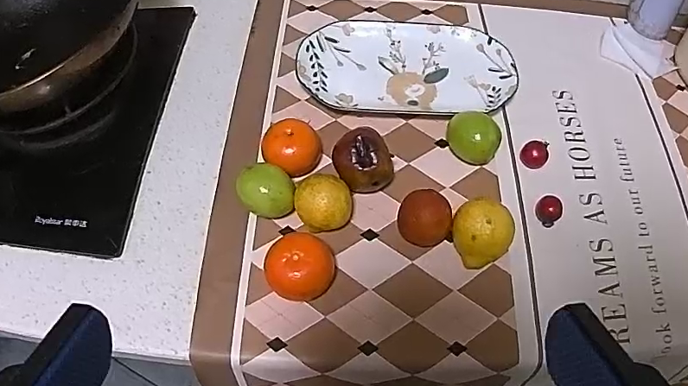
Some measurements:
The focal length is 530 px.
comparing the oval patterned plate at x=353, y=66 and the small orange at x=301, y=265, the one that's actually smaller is the small orange.
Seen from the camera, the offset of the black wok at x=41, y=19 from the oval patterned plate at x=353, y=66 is 43.3 cm left, 7.7 cm up and 1.9 cm back.
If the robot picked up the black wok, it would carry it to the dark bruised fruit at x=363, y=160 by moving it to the right in the frame.
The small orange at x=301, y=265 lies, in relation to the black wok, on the right side of it in the image.
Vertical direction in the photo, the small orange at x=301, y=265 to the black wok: up.
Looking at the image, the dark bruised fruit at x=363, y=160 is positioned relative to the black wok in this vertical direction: down.
